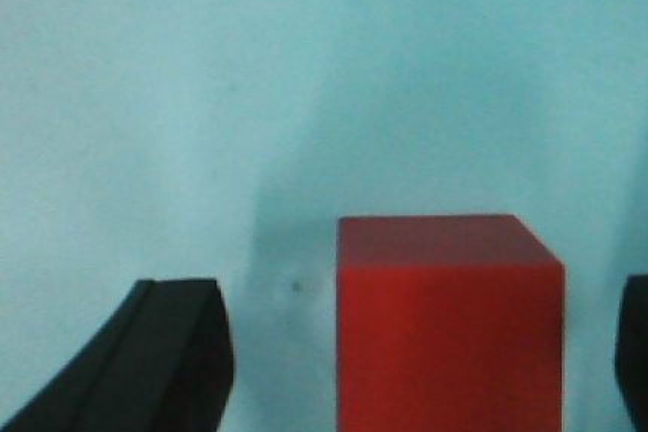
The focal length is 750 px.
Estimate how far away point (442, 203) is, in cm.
14.8
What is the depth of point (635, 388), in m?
0.110
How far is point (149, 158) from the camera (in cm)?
14.1
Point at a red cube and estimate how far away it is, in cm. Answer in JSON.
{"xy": [451, 299], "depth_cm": 11.5}
